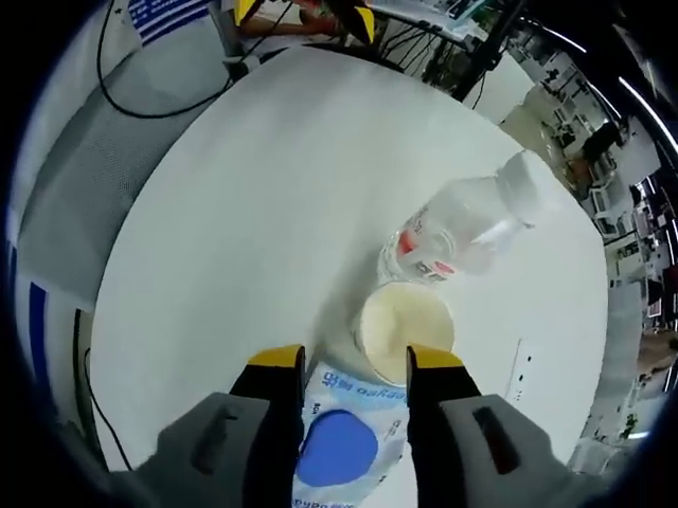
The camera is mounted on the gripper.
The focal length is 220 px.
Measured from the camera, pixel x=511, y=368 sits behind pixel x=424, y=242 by 9.0 cm.
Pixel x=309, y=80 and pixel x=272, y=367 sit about 41.0 cm from each other.
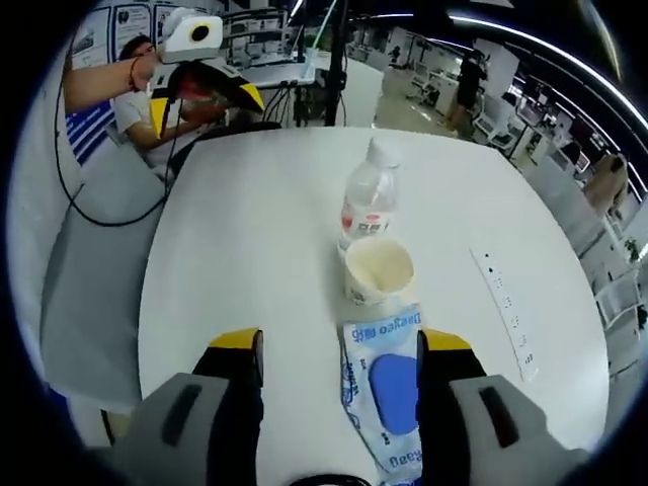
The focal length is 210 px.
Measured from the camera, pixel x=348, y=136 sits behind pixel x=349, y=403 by 35.5 cm.
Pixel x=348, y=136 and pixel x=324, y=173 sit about 19.5 cm from each other.
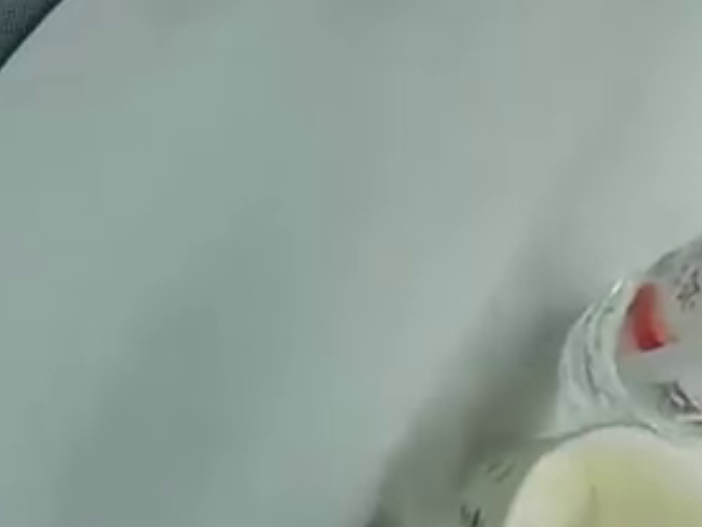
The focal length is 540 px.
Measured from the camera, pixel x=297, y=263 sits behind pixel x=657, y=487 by 10.3 cm.
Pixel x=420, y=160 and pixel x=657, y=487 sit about 15.6 cm from each other.
